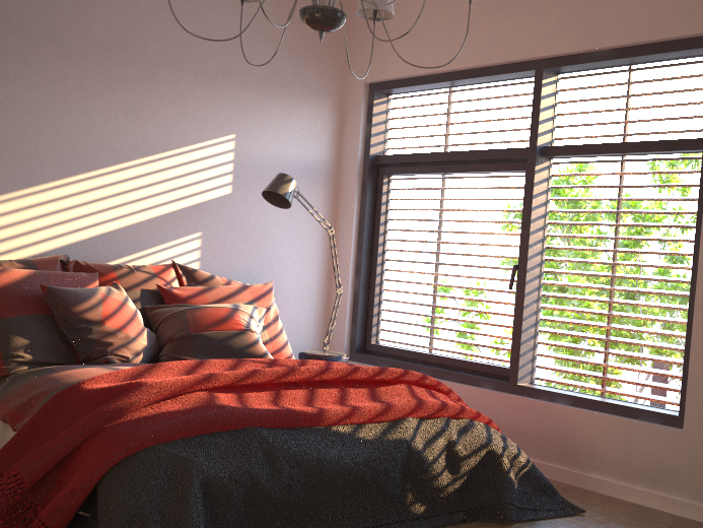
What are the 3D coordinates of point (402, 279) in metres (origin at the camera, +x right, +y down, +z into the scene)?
(0.35, 0.11, 6.13)

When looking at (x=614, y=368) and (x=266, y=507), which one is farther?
(x=614, y=368)

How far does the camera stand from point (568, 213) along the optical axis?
509cm

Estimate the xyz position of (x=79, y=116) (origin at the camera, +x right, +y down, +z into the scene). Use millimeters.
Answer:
(-1531, -830, 5230)

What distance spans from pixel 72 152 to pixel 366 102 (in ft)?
6.79

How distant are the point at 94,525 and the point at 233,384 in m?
0.73

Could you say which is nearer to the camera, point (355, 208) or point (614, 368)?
point (614, 368)

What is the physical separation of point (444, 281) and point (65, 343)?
8.00 ft

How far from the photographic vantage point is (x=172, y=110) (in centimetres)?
559

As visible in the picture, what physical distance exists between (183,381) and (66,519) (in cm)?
65

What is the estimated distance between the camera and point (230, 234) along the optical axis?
589cm

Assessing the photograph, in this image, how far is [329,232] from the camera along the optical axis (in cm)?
586

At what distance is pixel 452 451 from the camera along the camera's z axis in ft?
13.0

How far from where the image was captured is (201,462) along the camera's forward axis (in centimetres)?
314

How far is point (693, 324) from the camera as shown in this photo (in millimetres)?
4261

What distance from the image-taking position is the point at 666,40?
4.52m

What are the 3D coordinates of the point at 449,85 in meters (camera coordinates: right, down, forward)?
(0.64, -1.15, 5.85)

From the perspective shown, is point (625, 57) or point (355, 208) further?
point (355, 208)

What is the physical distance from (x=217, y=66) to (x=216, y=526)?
342cm

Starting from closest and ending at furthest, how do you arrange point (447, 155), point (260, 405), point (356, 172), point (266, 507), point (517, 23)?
point (266, 507), point (260, 405), point (517, 23), point (447, 155), point (356, 172)

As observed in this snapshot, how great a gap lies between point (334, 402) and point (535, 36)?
101 inches

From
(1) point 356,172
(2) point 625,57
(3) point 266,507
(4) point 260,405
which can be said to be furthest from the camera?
(1) point 356,172

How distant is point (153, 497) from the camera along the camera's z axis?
2.99 meters
